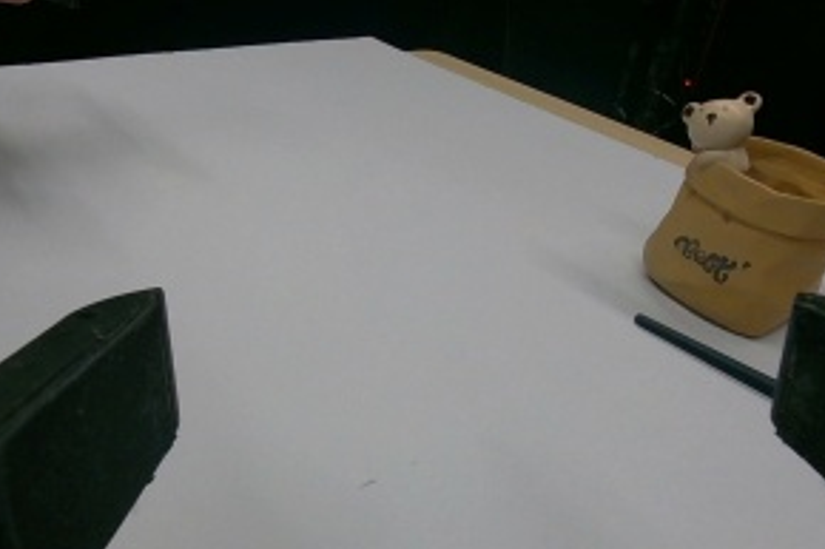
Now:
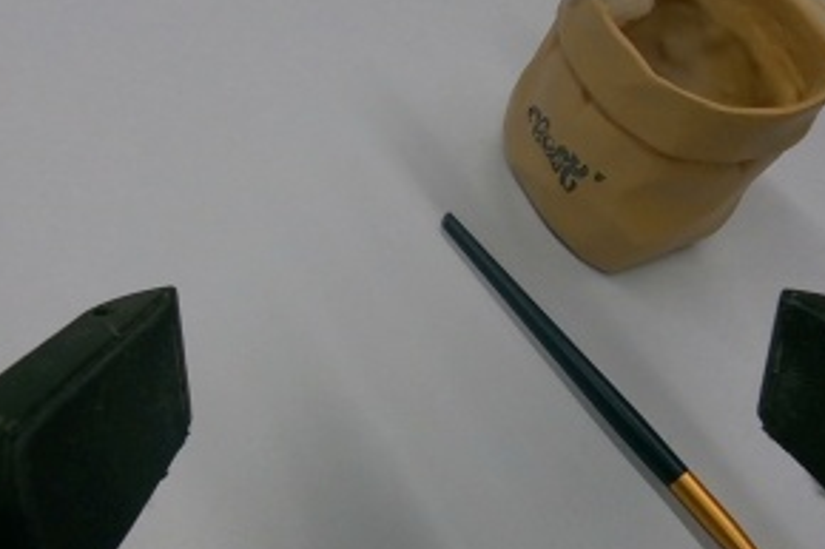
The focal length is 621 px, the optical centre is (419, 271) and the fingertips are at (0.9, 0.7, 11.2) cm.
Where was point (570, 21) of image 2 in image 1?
[704, 177]
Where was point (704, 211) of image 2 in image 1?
[813, 279]
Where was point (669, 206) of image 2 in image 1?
[796, 275]
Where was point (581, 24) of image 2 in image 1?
[714, 177]
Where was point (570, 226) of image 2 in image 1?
[725, 308]
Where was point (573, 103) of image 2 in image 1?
[716, 226]
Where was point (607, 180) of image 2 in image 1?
[752, 266]
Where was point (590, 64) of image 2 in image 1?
[727, 196]
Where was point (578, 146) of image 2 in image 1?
[726, 250]
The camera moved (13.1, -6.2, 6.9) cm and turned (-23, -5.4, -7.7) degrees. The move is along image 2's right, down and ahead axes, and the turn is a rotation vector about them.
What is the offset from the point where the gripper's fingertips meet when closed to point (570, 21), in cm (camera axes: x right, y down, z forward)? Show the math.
Match in image 1: (704, 177)
Lens distortion: small
Without the rotation = (704, 177) rotated by (23, 5.4, 7.7) degrees = (860, -69)
Parallax in x = 860 − 570 = 290 px
Pixels from centre = 860 − 419 = 441 px
Depth = (focal length × move right − pixels from centre × move ahead) / parallax = (621 × 13.1 − 441 × 6.9) / 290 = (8135.1 − 3042.9) / 290 = 5092.2 / 290 = 17.6 cm
Right of the camera = (x − centre x) × depth / focal length = (570 − 419) × 17.6 / 621 = 4.3 cm
Down from the camera = (y − centre y) × depth / focal length = (21 − 271) × 17.6 / 621 = -7.1 cm
Offset = (right, down, depth) − fingertips = (4.3, -7.1, 17.6) − (0.9, 0.7, 11.2) = (3.4, -7.8, 6.4) cm
Is that point where the fingertips would close? no
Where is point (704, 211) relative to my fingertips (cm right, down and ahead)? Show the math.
Match in image 1: (813, 279)
Lens distortion: small
Without the rotation = (813, 279) rotated by (23, 5.4, 7.7) degrees = (943, 76)
Parallax in x = 943 − 704 = 239 px
Pixels from centre = 943 − 419 = 524 px
Depth = (focal length × move right − pixels from centre × move ahead) / parallax = (621 × 13.1 − 524 × 6.9) / 239 = (8135.1 − 3615.6) / 239 = 4519.5 / 239 = 18.9 cm
Right of the camera = (x − centre x) × depth / focal length = (704 − 419) × 18.9 / 621 = 8.7 cm
Down from the camera = (y − centre y) × depth / focal length = (211 − 271) × 18.9 / 621 = -1.8 cm
Offset = (right, down, depth) − fingertips = (8.7, -1.8, 18.9) − (0.9, 0.7, 11.2) = (7.8, -2.5, 7.7) cm
Is that point where the fingertips would close? no
